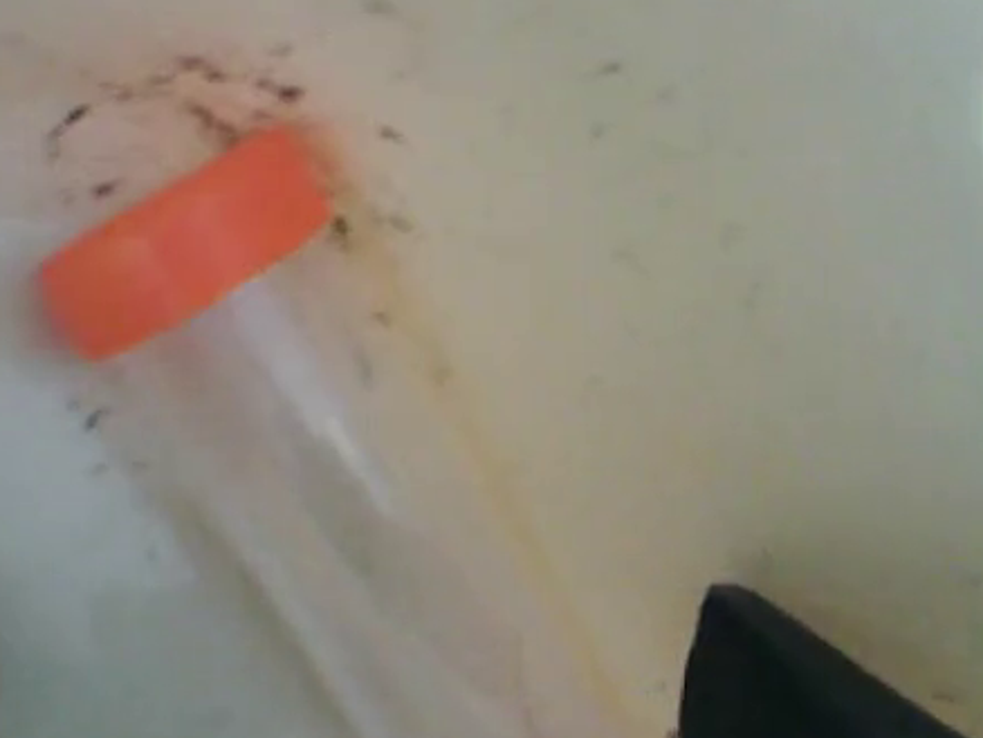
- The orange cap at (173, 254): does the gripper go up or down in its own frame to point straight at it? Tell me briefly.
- Shift up.
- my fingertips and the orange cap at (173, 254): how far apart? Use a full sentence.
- The orange cap at (173, 254) is located 0.047 meters from the end effector's fingertips.
